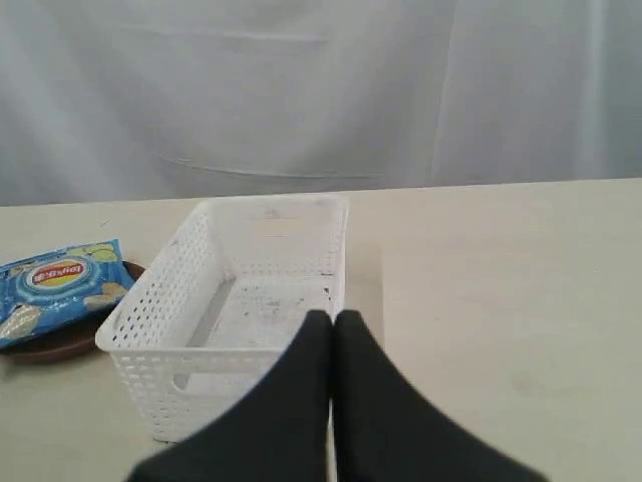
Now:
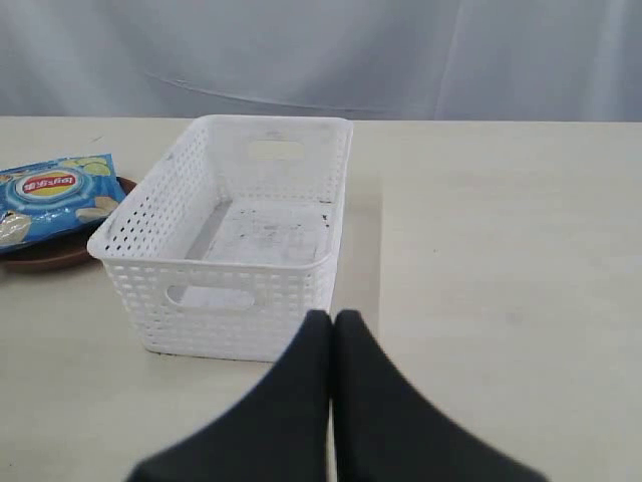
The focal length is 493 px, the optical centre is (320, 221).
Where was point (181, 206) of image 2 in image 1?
[185, 288]
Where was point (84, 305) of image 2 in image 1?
[92, 395]
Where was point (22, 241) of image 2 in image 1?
[31, 333]
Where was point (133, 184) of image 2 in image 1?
[140, 269]
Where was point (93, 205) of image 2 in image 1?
[101, 292]
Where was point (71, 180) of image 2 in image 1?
[79, 268]
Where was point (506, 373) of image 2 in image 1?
[517, 445]
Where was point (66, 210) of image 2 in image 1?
[74, 299]
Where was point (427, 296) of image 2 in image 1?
[433, 367]
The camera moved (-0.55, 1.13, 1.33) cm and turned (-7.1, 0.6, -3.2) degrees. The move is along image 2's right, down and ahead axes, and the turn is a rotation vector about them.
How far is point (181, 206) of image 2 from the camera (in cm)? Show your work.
Match in image 1: (185, 288)
Lens distortion: small
With the camera's turn undone = (185, 288) rotated by (7.1, -0.6, 3.2) degrees = (179, 219)
Disparity in y = 219 − 206 = 13 px
Pixels from centre = 219 − 221 = -2 px
Depth = (focal length × move down − pixels from centre × move ahead) / disparity = (493 × 1.13 − (-2) × 1.33) / 13 = (557.09 − (-2.66)) / 13 = 559.75 / 13 = 43.1 cm
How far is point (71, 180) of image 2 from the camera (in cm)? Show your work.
Match in image 1: (79, 268)
Lens distortion: small
With the camera's turn undone = (79, 268) rotated by (7.1, -0.6, 3.2) degrees = (73, 193)
Disparity in y = 193 − 180 = 13 px
Pixels from centre = 193 − 221 = -28 px
Depth = (focal length × move down − pixels from centre × move ahead) / disparity = (493 × 1.13 − (-28) × 1.33) / 13 = (557.09 − (-37.24)) / 13 = 594.33 / 13 = 45.7 cm
